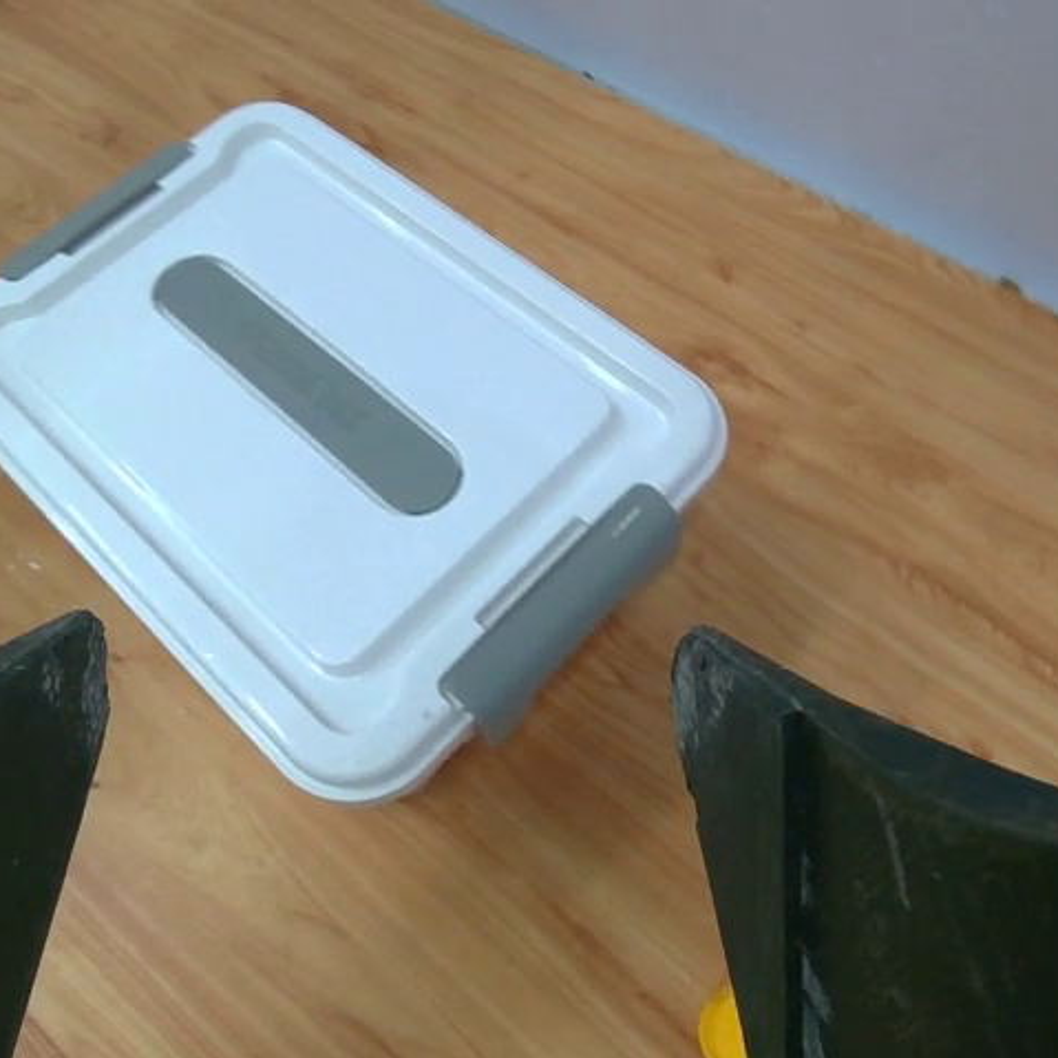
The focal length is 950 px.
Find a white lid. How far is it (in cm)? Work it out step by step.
Position in the image: (354, 447)
Edge pixels: (132, 609), (516, 256)
Size in the image = sqrt((516 - 132)^2 + (609 - 256)^2) = 522 px
Real size: about 20.9 cm
Depth = focal length * real size / size in the image = 950 * 20.9 / 522 = 38.0 cm
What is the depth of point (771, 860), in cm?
10.5
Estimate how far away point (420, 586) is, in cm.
33.3
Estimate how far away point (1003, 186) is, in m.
0.53
